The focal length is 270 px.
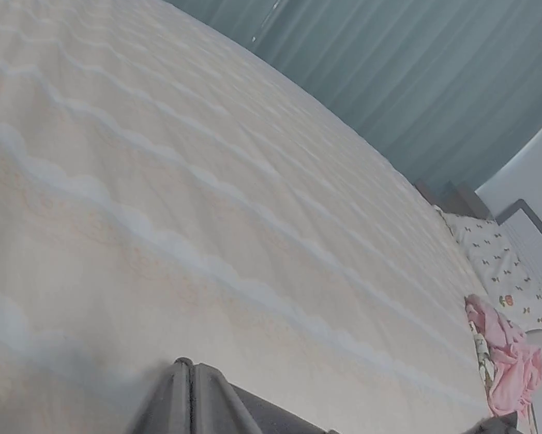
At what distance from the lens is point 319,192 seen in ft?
1.14

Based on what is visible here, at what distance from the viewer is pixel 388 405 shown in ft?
0.60

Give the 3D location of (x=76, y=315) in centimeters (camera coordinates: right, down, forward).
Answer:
(-7.3, 3.9, 8.1)

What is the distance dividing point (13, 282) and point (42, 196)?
0.05 m

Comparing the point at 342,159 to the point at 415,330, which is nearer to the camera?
the point at 415,330

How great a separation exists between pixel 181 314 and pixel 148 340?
22mm

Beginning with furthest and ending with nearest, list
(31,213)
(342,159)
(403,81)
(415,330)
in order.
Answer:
(403,81) > (342,159) > (415,330) > (31,213)

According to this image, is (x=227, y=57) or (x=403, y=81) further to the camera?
(x=403, y=81)

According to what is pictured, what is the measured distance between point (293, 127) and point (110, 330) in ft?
1.51

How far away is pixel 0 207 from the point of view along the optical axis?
7.9 cm

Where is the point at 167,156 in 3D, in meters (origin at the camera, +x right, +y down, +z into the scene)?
(-0.075, -0.046, 0.187)

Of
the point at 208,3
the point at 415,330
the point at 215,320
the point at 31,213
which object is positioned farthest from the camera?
the point at 208,3

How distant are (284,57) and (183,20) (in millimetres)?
650

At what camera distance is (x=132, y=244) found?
12.0cm

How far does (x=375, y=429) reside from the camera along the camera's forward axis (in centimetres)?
15.8

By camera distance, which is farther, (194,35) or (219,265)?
(194,35)

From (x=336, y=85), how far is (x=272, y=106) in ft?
3.30

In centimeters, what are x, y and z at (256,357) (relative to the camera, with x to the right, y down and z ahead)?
(-0.4, 7.3, 13.1)

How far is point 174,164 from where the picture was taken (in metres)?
0.19

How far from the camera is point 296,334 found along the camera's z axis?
0.530 ft

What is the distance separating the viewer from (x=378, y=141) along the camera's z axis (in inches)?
59.67

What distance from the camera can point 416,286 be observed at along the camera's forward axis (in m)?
0.39
